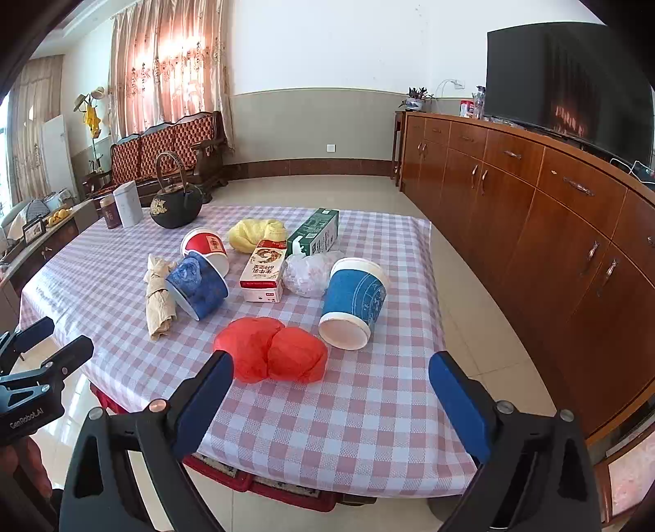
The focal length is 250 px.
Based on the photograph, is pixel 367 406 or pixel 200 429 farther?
pixel 367 406

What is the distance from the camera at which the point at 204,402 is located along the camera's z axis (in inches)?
3.07

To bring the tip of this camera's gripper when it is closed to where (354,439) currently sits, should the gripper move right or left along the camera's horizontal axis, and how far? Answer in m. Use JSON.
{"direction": "right", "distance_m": 0.020}

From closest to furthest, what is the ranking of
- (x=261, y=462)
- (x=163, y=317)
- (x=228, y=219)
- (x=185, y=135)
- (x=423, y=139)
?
(x=261, y=462) → (x=163, y=317) → (x=228, y=219) → (x=423, y=139) → (x=185, y=135)

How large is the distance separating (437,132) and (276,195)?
139.1cm

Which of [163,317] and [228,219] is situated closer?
[163,317]

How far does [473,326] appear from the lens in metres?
0.885

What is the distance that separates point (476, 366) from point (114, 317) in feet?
3.265

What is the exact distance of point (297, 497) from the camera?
14.71 inches

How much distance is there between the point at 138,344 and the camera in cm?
25.5

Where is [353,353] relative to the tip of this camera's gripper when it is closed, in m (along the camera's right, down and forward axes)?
(0.024, 0.040, 0.132)

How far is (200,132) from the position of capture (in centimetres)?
199.3

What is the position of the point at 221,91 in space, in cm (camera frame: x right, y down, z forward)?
(-111.0, -196.9, 184.6)

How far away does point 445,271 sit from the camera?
1.173 m

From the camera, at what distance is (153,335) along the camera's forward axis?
10.36 inches

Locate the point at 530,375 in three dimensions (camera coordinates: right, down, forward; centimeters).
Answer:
(75.4, 34.7, 67.0)

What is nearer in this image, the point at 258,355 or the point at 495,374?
the point at 258,355

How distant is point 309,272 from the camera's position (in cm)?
30.8

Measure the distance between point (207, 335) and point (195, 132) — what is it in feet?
8.701

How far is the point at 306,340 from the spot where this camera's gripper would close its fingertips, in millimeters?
100

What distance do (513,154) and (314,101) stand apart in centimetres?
207.8

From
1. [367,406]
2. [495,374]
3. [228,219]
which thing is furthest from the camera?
[495,374]

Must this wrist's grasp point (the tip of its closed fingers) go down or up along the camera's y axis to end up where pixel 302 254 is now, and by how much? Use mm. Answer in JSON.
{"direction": "up", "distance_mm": 72}

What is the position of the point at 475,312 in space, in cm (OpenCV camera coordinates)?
(62.9, 12.9, 94.6)

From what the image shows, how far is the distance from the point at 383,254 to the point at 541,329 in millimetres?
772

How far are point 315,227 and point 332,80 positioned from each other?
8.188 ft

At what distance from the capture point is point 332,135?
7.564 ft
